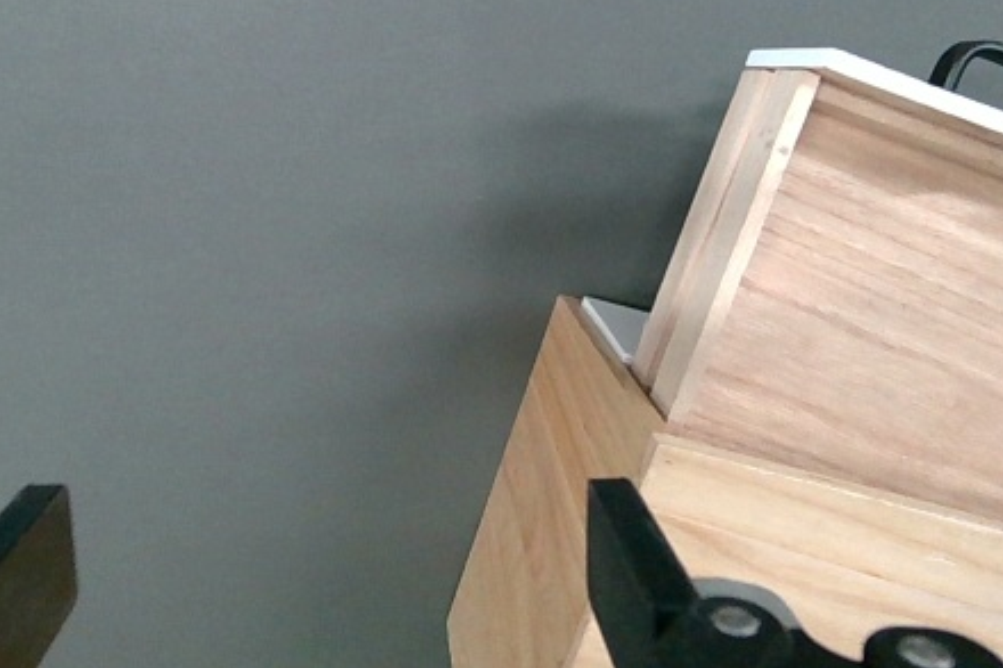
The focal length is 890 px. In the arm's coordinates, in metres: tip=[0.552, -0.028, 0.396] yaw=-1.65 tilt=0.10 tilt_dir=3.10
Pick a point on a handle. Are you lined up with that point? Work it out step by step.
Handle: at (999, 53)
Spot straight below the gripper: (371, 186)
Offset right in the image: about 0.296 m
Offset up in the image: about 0.081 m
Image right, in the arm's axes = (cos(yaw), sin(yaw)) = (cos(-1.65), sin(-1.65)) = (-0.079, -0.997)
Image up, in the arm's axes = (-sin(yaw), cos(yaw)) = (0.997, -0.079)
Move = offset right * image right + offset up * image up = 0.296 * (-0.079, -0.997) + 0.081 * (0.997, -0.079) = (0.057, -0.302) m
Target = tip + move = (0.552, -0.028) + (0.057, -0.302) = (0.609, -0.330) m
Length of the move = sqrt(0.057^2 + (-0.302)^2) = 0.307 m
Lined up (within 0.02 m)? 0.307 >= 0.02, so no
